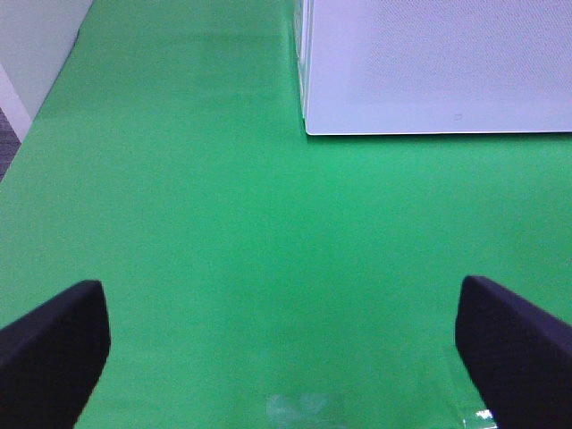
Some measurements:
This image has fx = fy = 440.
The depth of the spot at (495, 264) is 16 inches.
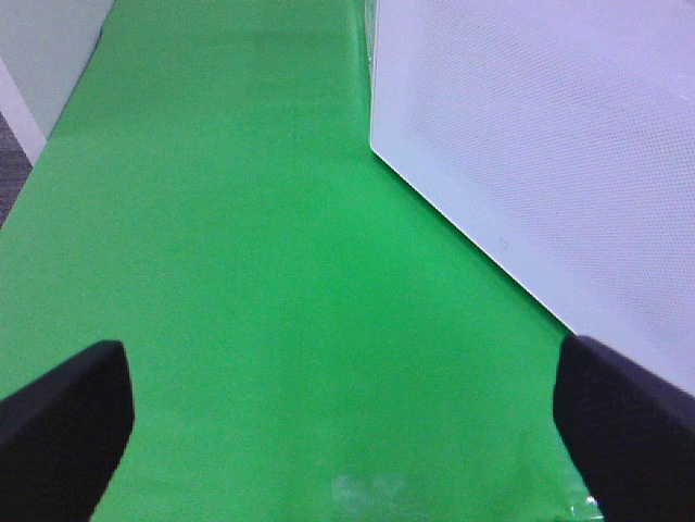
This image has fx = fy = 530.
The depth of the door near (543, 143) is 14 inches.
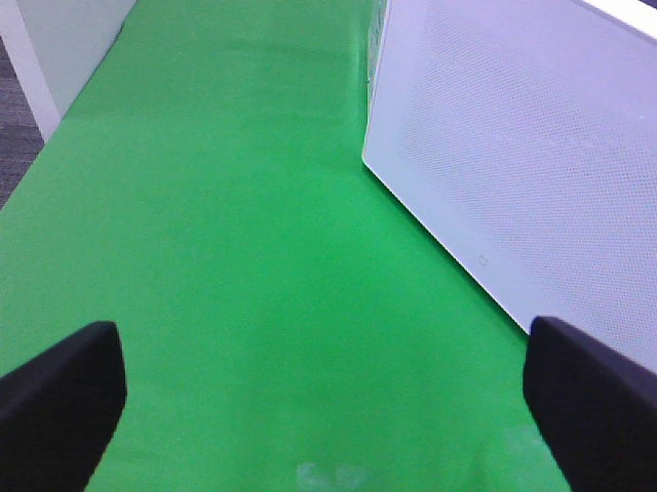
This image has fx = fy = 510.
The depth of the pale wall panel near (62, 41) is 22 inches.
